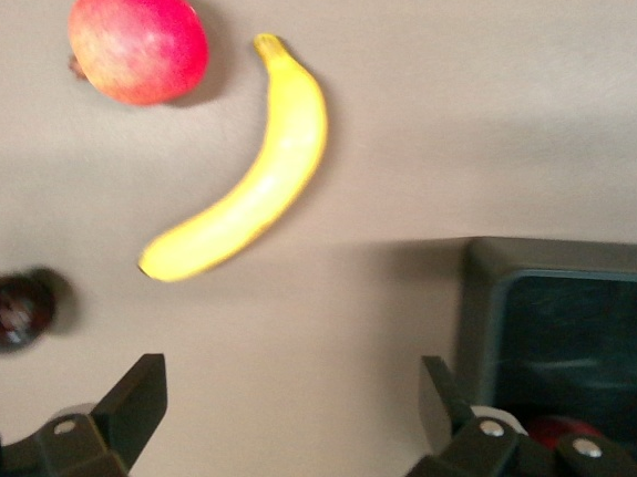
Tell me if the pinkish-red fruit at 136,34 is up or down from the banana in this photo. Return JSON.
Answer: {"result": "up"}
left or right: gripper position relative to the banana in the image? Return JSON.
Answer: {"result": "right"}
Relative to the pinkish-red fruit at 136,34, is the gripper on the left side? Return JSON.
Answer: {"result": false}
